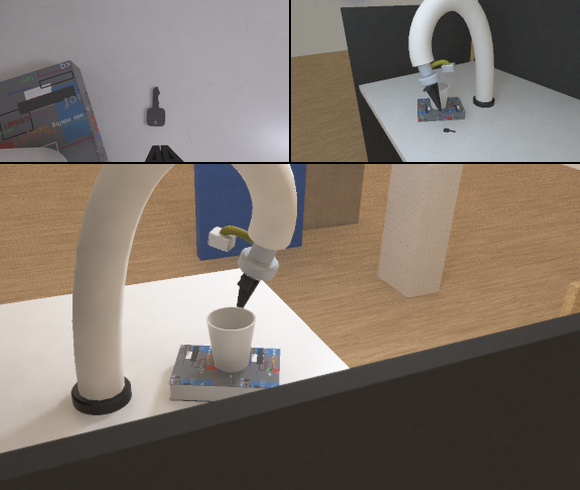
Question: From the viewpoint of this shot, is the key at (156, 111) under 10cm away? Write 1 for yes and 0 for no.
Answer: 0

Question: From the viewpoint of this shot, is the spot at pixel (129, 90) under 10cm away? Write 1 for yes and 0 for no.
Answer: 0

Question: From the viewpoint of this shot, is the spot at pixel (23, 86) under 10cm away? Write 1 for yes and 0 for no.
Answer: 0

Question: From the viewpoint of this shot, is the spot at pixel (82, 148) under 20cm away? Write 1 for yes and 0 for no.
Answer: 1

Question: From the viewpoint of this shot, is the spot at pixel (226, 27) under 10cm away? Write 1 for yes and 0 for no.
Answer: 0

Question: From the viewpoint of this shot, is the spot at pixel (175, 60) under 30cm away? Write 1 for yes and 0 for no.
Answer: 1

Question: the depth at the spot at pixel (262, 53)? A rough figure will do. Use a full sentence.
Answer: Looking through the camera, the spot at pixel (262, 53) is about 22cm away.

